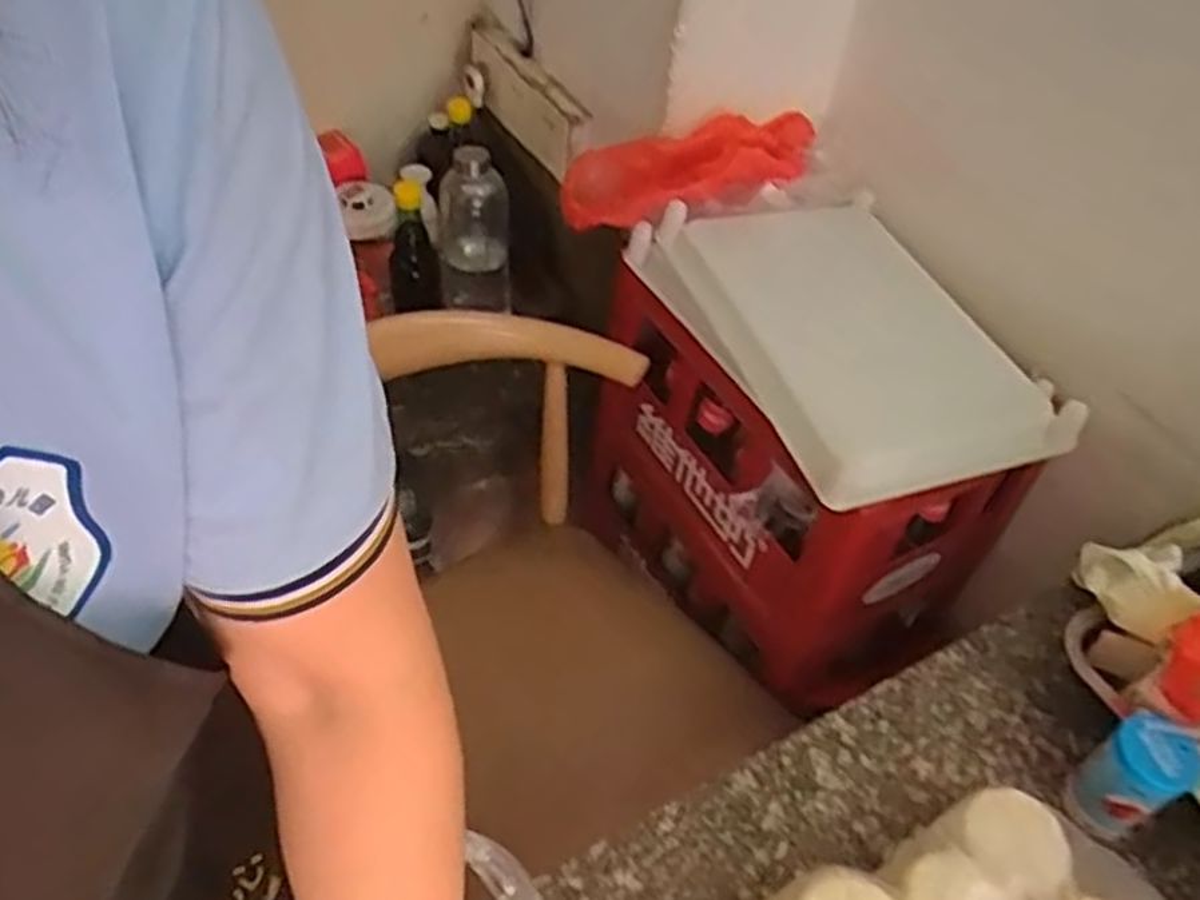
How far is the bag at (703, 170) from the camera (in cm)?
100.8
